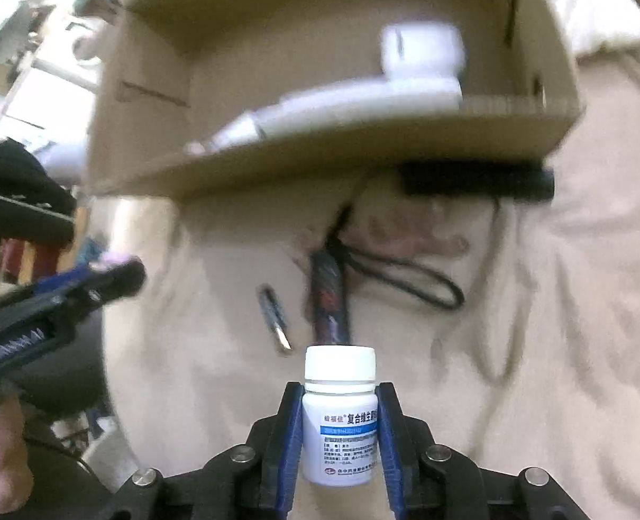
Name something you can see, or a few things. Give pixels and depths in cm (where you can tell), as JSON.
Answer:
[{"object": "black bar", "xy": [476, 180], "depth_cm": 16.4}, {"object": "white pill bottle", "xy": [341, 415], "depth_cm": 9.5}, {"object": "black cord", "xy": [412, 277]}]

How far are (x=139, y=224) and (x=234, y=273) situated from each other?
0.159 meters

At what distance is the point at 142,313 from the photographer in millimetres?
266

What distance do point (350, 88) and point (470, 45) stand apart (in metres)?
0.097

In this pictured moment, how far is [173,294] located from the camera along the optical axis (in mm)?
248

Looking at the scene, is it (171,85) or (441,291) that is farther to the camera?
(171,85)

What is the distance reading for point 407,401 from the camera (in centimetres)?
14.9

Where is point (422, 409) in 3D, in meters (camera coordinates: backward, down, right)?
(-0.145, 0.074, 0.051)

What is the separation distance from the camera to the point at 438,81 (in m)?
0.147

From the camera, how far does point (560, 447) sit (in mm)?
105

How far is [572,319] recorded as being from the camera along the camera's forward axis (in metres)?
0.121

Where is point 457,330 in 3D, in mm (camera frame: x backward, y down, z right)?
(-148, 34, 68)

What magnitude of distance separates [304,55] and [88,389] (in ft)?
1.316

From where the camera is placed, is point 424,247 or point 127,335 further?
point 127,335

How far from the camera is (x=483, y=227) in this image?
0.516 feet

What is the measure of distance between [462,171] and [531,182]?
1.57 inches

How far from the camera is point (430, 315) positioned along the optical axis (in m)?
0.157

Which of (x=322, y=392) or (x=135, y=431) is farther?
(x=135, y=431)
